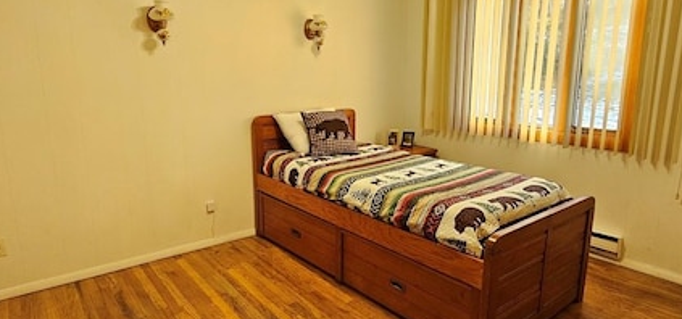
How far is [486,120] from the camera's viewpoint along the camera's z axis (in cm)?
367

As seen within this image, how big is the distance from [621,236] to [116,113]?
3.37m

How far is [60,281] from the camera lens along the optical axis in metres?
2.65

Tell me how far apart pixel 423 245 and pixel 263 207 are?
1608 mm

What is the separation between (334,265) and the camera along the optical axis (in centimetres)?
273

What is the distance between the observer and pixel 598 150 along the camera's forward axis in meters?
3.05

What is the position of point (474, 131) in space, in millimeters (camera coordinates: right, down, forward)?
(1122, -238, 3783)

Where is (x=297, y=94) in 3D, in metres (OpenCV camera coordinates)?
(-0.36, -0.53, 3.56)

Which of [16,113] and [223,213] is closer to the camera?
[16,113]

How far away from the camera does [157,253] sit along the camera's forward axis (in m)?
3.02

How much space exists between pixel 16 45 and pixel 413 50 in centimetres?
309

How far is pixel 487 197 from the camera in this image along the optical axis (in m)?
2.21

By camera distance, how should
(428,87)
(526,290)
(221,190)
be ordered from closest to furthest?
(526,290) → (221,190) → (428,87)

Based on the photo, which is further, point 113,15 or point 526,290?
point 113,15

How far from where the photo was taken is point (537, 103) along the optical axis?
3310 millimetres

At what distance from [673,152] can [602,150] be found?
0.39m

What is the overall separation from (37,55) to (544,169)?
3.42 meters

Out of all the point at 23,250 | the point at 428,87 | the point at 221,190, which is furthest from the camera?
the point at 428,87

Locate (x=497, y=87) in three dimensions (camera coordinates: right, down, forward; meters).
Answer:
(1.23, -0.57, 3.54)

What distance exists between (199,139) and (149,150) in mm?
352

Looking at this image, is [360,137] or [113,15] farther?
[360,137]

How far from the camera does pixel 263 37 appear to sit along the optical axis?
3.28m

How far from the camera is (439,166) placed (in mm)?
2972
